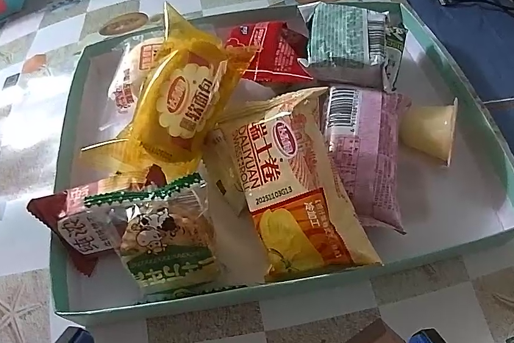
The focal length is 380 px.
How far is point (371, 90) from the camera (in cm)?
21.7
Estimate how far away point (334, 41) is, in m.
0.216
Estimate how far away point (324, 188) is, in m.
0.173
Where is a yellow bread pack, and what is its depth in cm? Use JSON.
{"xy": [300, 207], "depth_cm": 17.5}
